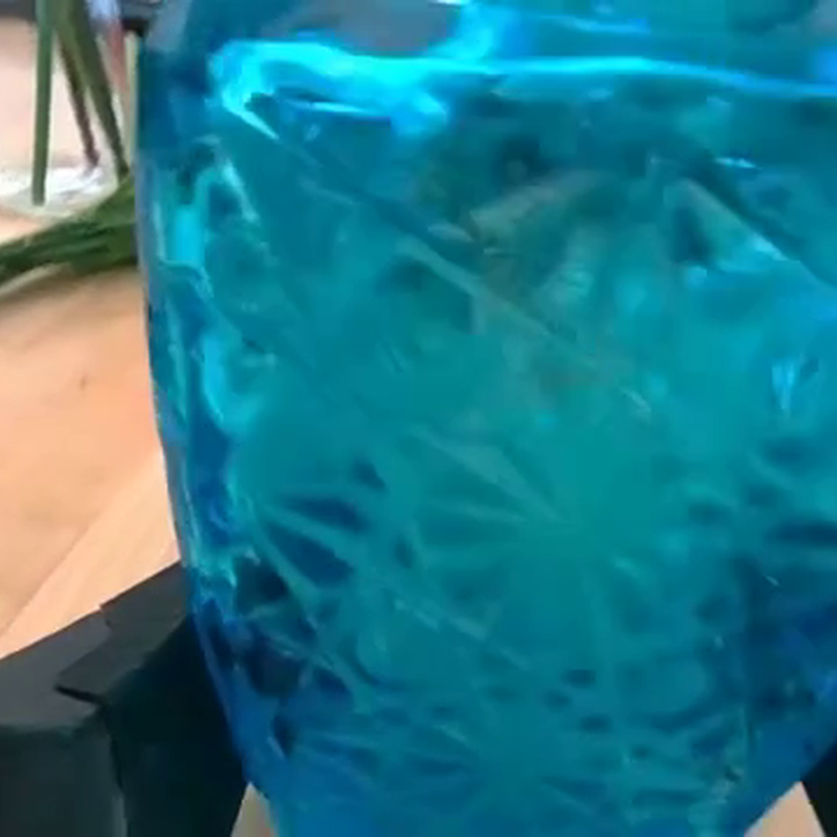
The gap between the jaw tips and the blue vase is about 64 millimeters.
